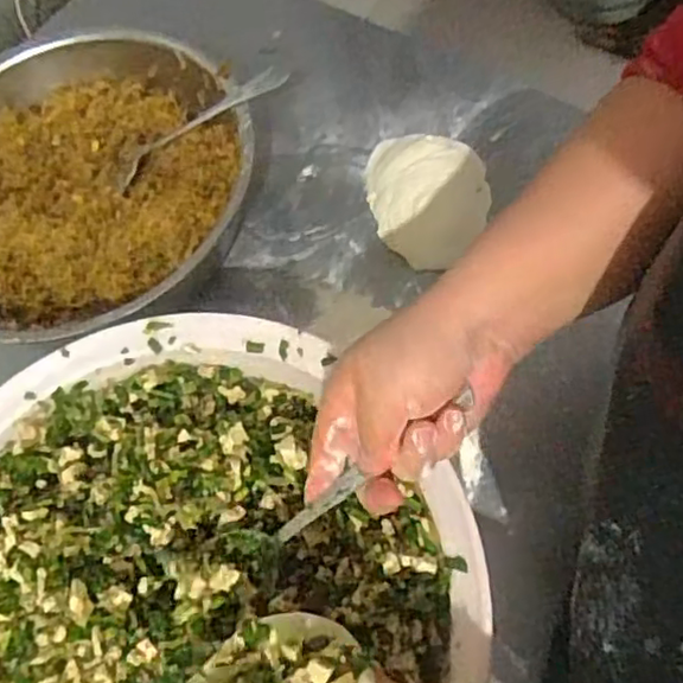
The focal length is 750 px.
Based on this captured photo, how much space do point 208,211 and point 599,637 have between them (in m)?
0.48

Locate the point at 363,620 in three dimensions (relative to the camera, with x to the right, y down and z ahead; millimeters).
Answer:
(12, 152, 411)

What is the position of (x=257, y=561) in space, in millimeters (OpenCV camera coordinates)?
(-48, 126, 433)

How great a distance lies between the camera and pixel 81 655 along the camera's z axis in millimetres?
405

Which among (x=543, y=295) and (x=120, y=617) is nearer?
(x=543, y=295)

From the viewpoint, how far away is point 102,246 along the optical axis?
63.4 cm

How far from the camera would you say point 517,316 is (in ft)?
1.18

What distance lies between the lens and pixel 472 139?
71.2 centimetres

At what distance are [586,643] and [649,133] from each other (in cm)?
21.3

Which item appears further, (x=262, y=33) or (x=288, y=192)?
(x=262, y=33)

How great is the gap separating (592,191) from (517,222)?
0.04 metres

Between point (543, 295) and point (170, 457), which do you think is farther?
point (170, 457)

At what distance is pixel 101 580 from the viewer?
42.7 centimetres

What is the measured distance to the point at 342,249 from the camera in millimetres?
665

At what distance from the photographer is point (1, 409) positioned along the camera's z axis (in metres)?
0.50

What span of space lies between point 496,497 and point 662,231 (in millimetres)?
279

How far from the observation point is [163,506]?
454 mm

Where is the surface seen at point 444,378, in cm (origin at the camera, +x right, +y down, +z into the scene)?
(4.8, 1.7, 35.2)

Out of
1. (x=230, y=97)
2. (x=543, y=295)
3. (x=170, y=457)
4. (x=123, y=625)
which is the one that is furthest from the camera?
(x=230, y=97)

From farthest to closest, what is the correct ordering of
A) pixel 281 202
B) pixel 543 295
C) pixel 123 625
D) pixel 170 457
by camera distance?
pixel 281 202, pixel 170 457, pixel 123 625, pixel 543 295

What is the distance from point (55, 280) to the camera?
0.64m

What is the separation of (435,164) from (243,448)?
319mm

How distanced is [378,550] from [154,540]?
133mm
